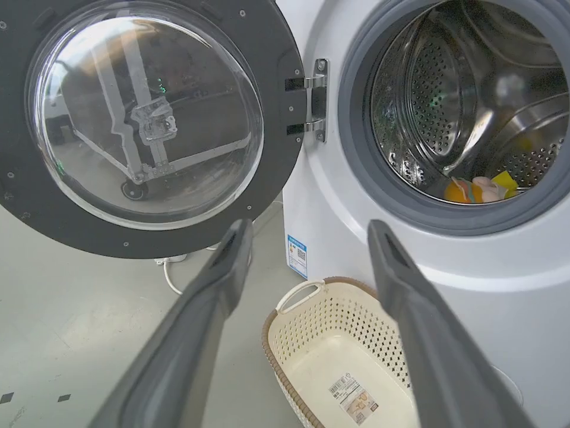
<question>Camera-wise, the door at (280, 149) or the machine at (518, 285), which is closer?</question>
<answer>The machine.</answer>
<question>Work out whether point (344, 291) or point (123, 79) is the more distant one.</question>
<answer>Point (344, 291).</answer>
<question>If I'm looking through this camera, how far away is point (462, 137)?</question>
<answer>0.703 meters.</answer>
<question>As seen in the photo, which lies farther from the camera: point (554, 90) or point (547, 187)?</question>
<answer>Point (554, 90).</answer>
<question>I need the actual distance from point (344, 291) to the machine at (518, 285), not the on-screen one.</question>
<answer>0.309 meters.</answer>
